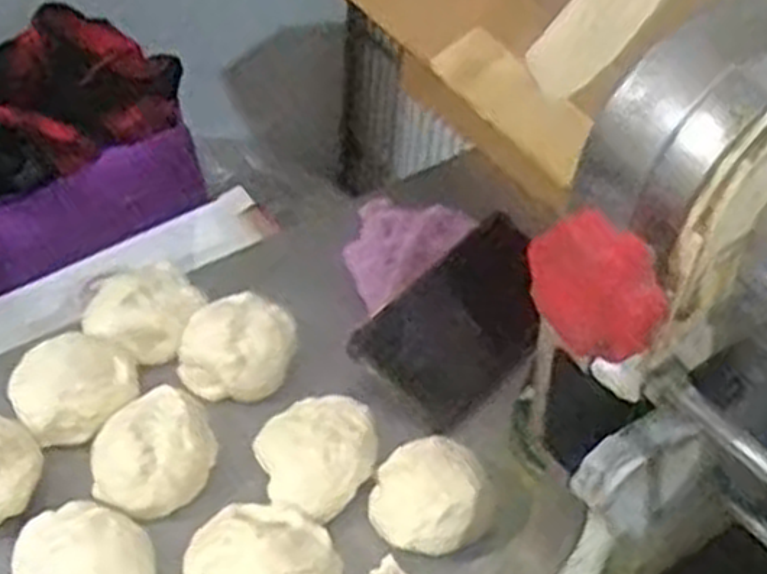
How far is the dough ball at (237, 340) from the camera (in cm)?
69.9
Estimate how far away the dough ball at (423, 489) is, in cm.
63.2
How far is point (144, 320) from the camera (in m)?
0.692
